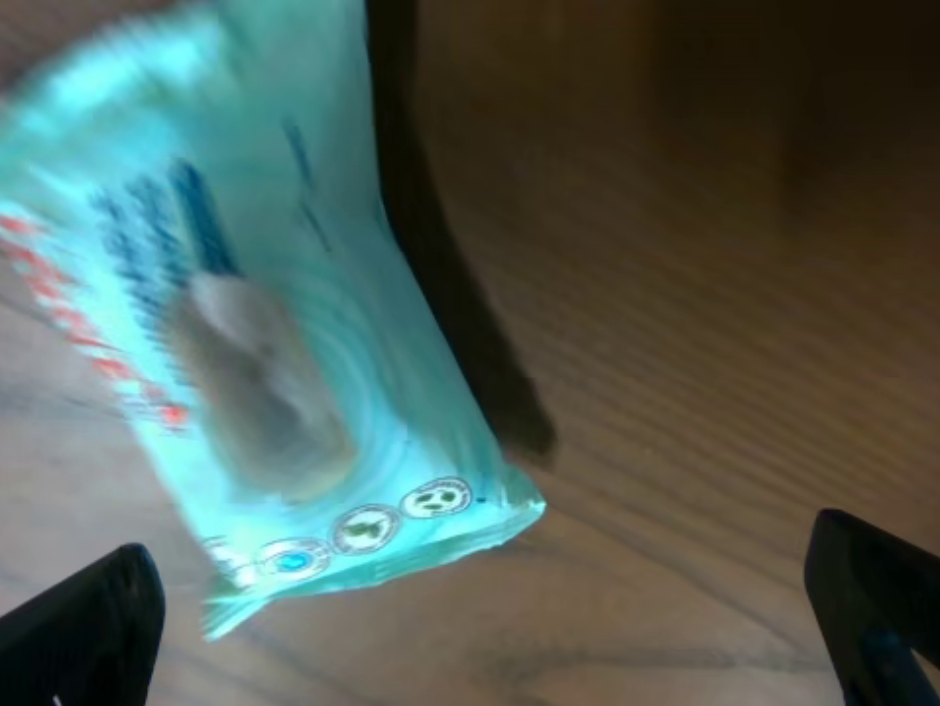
side offset from the fingertips to the packet at 166,176 (mm; count left as positive): +46
jaw tips to the packet at 166,176 forward along the tool axis (mm): 28
